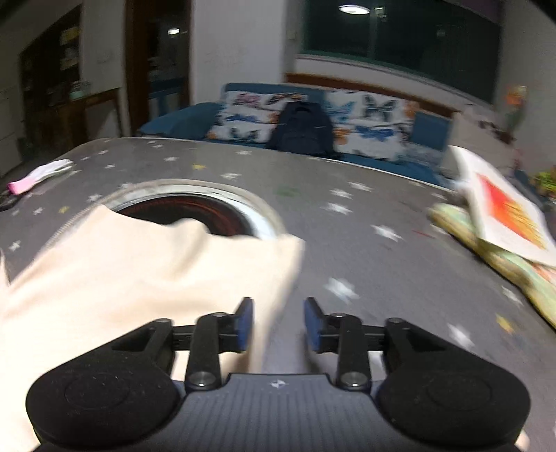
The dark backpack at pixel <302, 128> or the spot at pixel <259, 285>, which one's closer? the spot at pixel <259, 285>
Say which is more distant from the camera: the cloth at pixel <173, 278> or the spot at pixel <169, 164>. the spot at pixel <169, 164>
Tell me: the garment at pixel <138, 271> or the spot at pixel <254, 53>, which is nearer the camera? the garment at pixel <138, 271>
